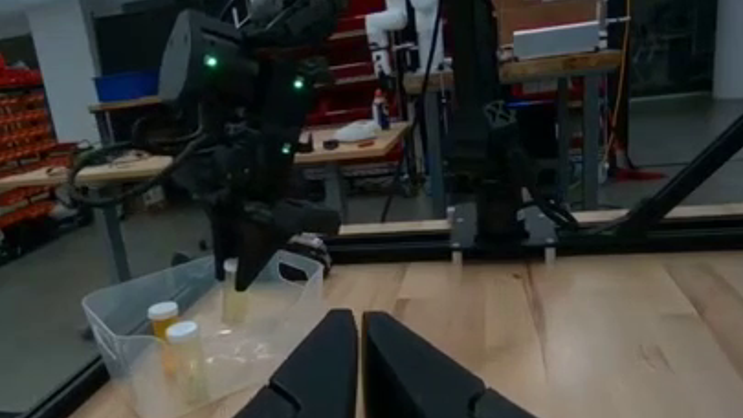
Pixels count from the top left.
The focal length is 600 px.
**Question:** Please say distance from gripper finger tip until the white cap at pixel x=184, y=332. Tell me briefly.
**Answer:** 15.3 inches from the fingertips.

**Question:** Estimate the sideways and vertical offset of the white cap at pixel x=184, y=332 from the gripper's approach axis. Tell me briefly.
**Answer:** Shift 4.5 inches to the left and 7.0 inches down.

